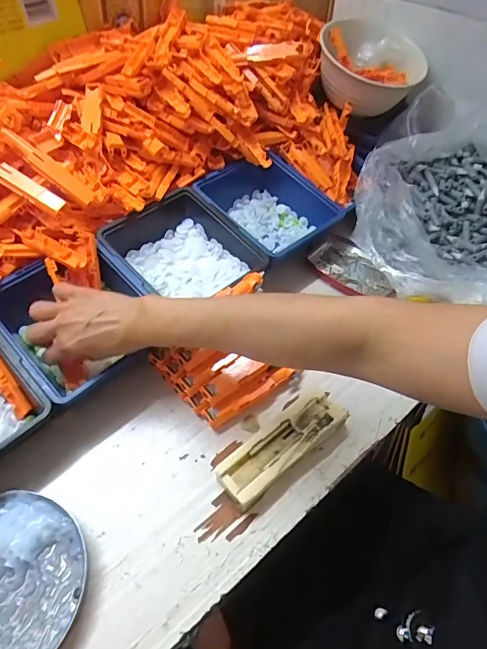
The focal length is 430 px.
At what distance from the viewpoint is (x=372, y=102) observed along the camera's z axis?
638 mm

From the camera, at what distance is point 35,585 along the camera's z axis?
0.359 meters

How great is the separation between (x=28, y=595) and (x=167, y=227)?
0.426 m

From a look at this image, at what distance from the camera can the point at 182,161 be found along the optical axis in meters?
0.584

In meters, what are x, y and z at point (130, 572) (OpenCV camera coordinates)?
(-0.096, 0.212, 0.365)

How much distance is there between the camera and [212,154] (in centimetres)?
62.6

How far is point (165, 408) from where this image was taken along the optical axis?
460 millimetres

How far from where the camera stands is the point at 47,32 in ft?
1.859

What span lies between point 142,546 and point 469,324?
32.4 cm

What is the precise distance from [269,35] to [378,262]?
362 millimetres

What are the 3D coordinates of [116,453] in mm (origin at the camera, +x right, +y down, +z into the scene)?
(-128, 130, 432)

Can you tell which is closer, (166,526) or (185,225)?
(166,526)

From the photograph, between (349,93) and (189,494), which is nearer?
(189,494)

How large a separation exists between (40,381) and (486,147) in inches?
25.86

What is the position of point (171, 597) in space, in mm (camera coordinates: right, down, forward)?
(-59, 225, 353)

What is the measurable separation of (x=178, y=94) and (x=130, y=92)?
0.207 feet

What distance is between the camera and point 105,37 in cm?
60.3

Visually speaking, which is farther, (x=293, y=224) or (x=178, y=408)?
(x=293, y=224)

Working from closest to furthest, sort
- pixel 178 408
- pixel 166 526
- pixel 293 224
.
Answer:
pixel 166 526 < pixel 178 408 < pixel 293 224

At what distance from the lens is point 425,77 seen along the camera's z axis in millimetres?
626

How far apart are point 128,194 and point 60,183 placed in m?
0.077

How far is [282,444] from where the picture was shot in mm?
423

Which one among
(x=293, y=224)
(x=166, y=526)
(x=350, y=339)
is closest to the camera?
(x=350, y=339)
